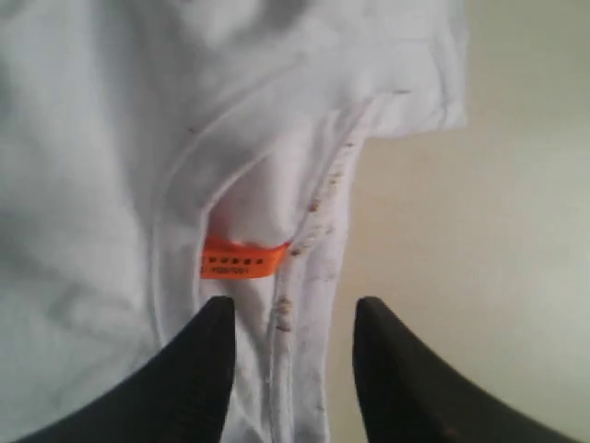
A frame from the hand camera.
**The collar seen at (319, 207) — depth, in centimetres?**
20 cm

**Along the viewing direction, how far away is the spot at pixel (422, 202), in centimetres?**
22 cm

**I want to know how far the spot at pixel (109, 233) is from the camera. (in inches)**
7 in

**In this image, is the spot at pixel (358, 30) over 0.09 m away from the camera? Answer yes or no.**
yes

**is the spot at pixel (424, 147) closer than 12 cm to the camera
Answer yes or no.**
no

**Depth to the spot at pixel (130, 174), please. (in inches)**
7 in

